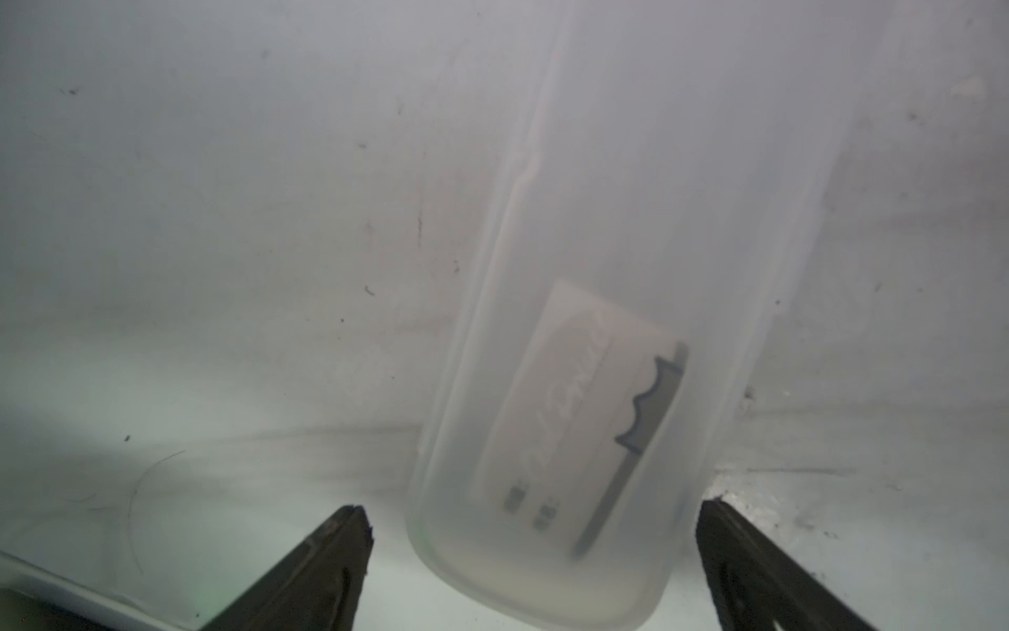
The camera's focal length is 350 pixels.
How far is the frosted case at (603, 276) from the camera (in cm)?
9.7
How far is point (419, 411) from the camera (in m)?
0.110
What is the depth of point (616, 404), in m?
0.104
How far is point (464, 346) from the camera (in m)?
0.106
